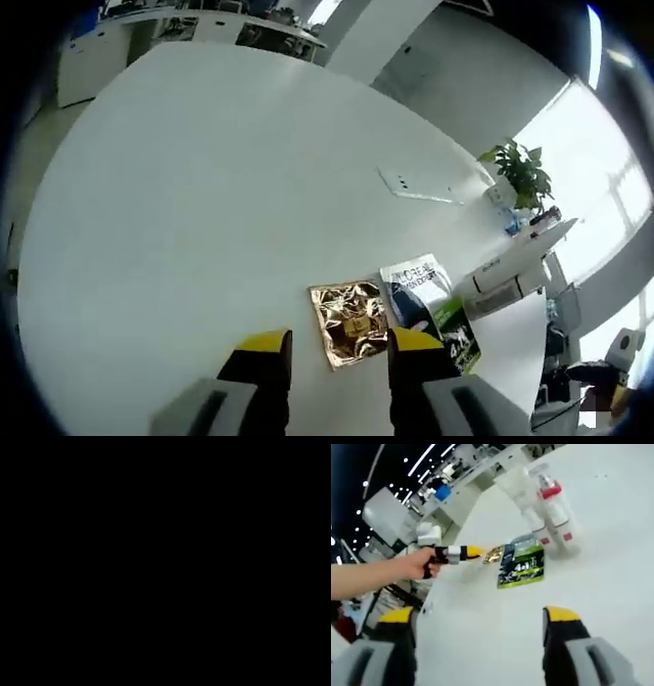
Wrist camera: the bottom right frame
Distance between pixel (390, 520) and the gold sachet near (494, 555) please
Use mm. ~4142 millimeters.
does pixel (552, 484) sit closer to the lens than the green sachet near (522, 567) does Yes.
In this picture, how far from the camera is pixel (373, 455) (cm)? ~178.2 centimeters.
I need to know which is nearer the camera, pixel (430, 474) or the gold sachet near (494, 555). The gold sachet near (494, 555).
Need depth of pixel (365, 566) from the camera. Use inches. ~10.4 inches.
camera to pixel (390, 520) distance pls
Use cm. ~328.9 centimeters.
